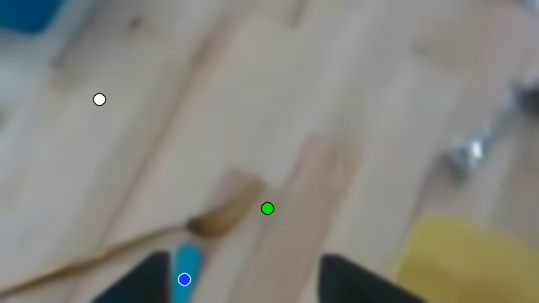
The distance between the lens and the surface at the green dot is thirty-four centimetres.
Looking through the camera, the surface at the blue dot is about thirty-one centimetres away.
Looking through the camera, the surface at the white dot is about thirty-seven centimetres away.
